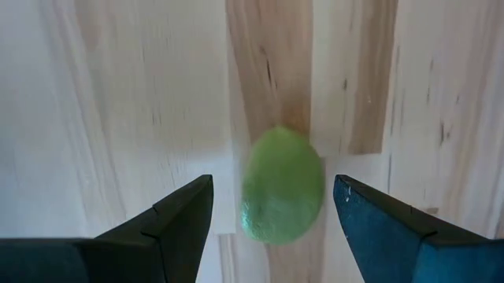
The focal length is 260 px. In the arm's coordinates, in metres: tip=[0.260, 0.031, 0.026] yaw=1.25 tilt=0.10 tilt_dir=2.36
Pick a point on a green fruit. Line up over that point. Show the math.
Green fruit: pixel (282, 196)
Going straight down, the gripper lands at: (276, 184)
Error right in the image ≈ 0.002 m
Error up in the image ≈ -0.005 m
Image right, in the arm's axes = (cos(yaw), sin(yaw)) = (cos(1.25), sin(1.25)) = (0.315, 0.949)
Image up, in the arm's axes = (-sin(yaw), cos(yaw)) = (-0.949, 0.315)
Move = error right × image right + error up × image up = 0.002 × (0.315, 0.949) + (-0.005) × (-0.949, 0.315) = (0.005, 0.000) m
New position = tip + move = (0.260, 0.031) + (0.005, 0.000) = (0.265, 0.031) m
Distance to move = √(0.005² + 0.000²) = 0.005 m
Lined up to begin with (within 0.02 m)? 0.005 < 0.02, so yes
